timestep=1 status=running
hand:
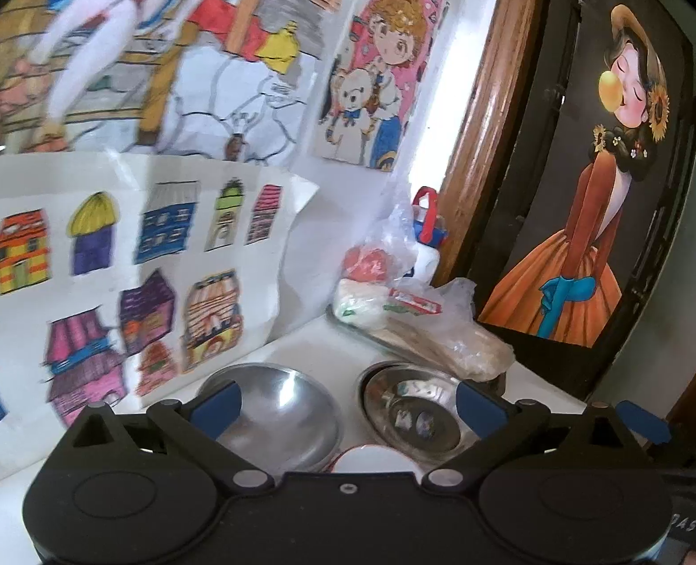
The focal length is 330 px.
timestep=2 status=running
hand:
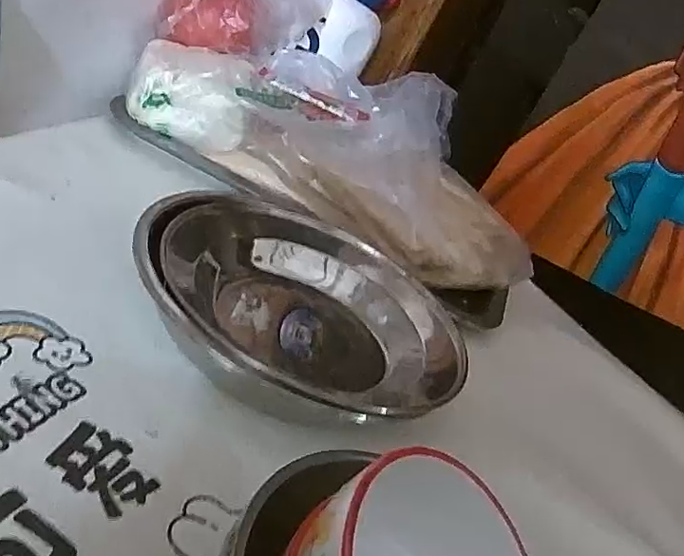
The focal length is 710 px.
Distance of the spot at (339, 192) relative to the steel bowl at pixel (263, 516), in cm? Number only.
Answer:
31.6
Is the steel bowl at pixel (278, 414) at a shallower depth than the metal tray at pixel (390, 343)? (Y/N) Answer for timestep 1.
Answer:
Y
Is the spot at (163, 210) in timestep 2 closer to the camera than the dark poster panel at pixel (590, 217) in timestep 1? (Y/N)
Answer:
Y
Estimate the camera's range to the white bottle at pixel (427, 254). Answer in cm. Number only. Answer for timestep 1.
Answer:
55.2
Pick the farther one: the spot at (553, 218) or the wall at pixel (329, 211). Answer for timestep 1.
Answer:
spot at (553, 218)
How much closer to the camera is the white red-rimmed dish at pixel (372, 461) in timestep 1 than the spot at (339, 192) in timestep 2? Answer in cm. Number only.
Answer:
20.0
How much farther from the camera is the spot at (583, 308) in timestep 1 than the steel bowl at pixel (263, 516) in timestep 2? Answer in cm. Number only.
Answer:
76.7
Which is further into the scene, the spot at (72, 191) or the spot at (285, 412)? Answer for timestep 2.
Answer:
spot at (72, 191)
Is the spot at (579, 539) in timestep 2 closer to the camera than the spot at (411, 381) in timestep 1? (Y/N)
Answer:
Y
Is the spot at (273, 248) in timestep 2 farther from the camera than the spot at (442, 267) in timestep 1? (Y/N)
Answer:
N
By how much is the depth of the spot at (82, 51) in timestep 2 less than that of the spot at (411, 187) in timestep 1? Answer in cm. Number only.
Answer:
15.5
